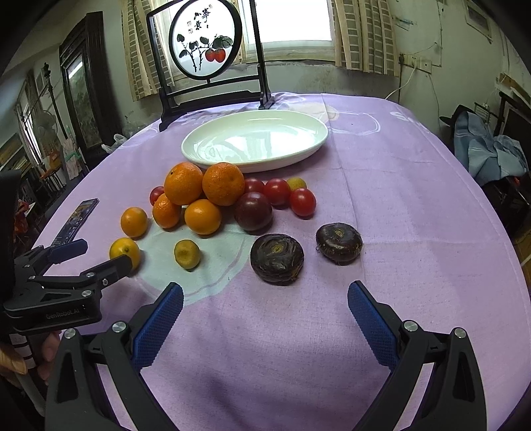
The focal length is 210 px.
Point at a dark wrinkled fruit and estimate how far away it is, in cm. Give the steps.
Location: (277, 257)
Endpoints: (249, 256), (303, 261)
Apparent span = sqrt((303 - 249)**2 + (261 - 256)**2) = 54 px
Actual span ~ 4.4 cm
Distance = focal length * actual span / apparent span = 210 * 4.4 / 54 = 17.1 cm
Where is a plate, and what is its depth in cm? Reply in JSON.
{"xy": [256, 138], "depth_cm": 35.9}
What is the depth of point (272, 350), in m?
0.126
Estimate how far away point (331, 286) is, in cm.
15.6
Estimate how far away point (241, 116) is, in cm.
40.8
